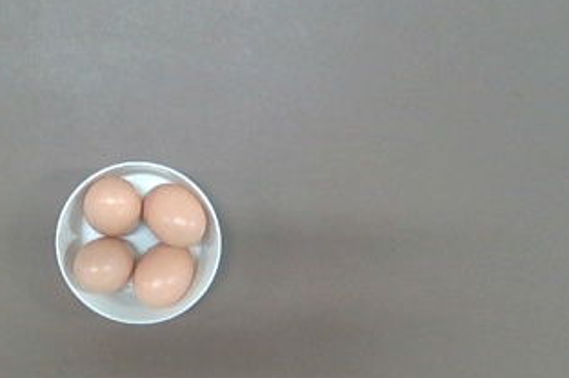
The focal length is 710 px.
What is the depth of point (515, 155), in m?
0.545
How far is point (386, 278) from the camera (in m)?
0.559
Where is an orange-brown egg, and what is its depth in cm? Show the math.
Position in the image: (102, 266)
Edge pixels: (73, 265), (131, 265)
Size in pixels = 131 - 73 = 58 px
Actual size ≈ 4.2 cm
Distance from the camera = focal length · actual size / size in pixels = 710 · 4.2 / 58 = 51.4 cm
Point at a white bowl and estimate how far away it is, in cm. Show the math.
Position in the image: (119, 306)
Edge pixels: (55, 243), (220, 243)
Size in pixels = 220 - 55 = 165 px
Actual size ≈ 12.2 cm
Distance from the camera = focal length · actual size / size in pixels = 710 · 12.2 / 165 = 52.5 cm
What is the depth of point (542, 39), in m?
0.532
